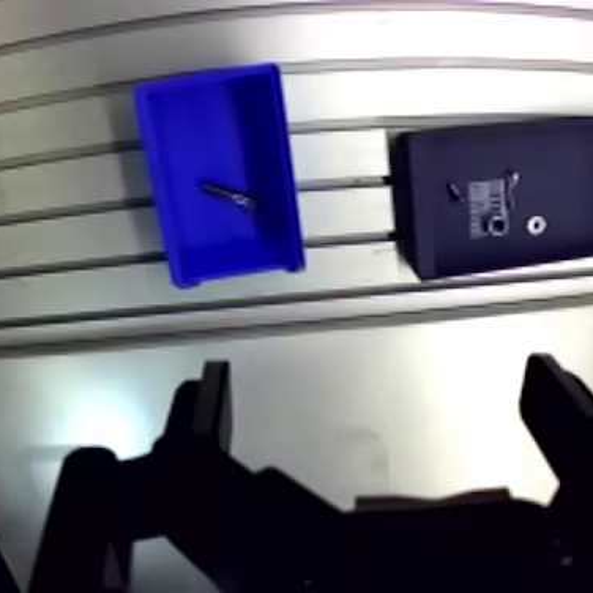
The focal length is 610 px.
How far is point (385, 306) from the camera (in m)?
0.548
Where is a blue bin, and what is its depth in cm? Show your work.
Position in the image: (179, 141)
Edge pixels: (151, 186), (291, 164)
Apparent span = √((291 - 151)² + (186 - 164)²) = 142 px
Physical span ≈ 10.2 cm
Depth = focal length × physical span / apparent span = 610 × 10.2 / 142 = 43.8 cm
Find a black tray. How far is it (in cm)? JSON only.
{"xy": [576, 172], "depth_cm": 49.6}
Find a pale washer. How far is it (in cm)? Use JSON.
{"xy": [537, 226], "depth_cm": 51.3}
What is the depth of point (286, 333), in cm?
54.4
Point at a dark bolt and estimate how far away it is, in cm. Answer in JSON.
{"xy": [229, 197], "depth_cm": 49.3}
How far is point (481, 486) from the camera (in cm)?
62.3
